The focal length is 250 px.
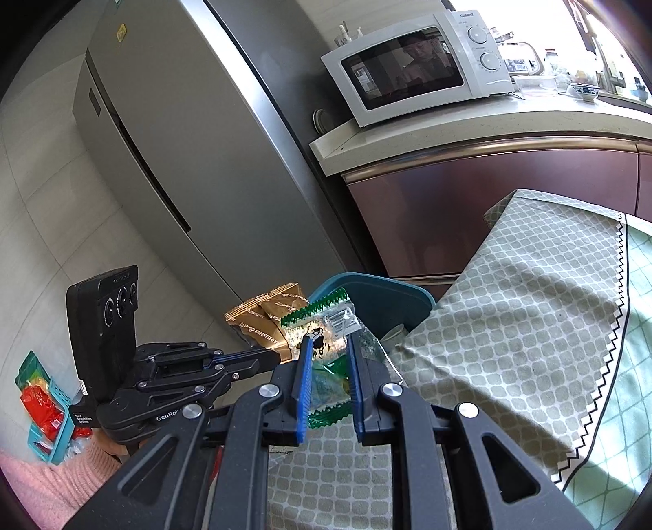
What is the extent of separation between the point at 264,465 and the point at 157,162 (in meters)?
0.821

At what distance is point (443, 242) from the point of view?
0.540m

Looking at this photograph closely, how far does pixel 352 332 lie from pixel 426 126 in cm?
43.7

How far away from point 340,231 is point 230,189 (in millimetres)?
288

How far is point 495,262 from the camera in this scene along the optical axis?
196 mm

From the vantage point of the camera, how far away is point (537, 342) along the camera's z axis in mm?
130

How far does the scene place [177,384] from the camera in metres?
0.141

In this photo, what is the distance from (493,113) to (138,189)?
1093mm

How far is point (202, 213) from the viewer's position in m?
0.660

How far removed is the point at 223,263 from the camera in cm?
81.8

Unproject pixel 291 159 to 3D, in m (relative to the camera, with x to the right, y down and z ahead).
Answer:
(-0.072, -0.252, 0.467)

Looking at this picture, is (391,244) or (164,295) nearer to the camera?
(391,244)

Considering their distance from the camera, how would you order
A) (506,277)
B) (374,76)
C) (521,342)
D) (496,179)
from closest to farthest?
(521,342), (506,277), (496,179), (374,76)

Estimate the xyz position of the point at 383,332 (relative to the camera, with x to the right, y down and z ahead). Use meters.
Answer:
(0.096, 0.084, 0.415)

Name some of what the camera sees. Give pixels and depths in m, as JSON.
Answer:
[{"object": "tall grey fridge", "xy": [183, 162], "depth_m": 0.532}, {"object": "bin", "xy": [390, 294], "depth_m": 0.343}, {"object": "gold wrapper", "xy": [265, 321], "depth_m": 0.228}]

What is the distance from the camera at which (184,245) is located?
0.841 metres

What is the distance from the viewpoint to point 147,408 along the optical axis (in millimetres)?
108

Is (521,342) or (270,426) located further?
(521,342)
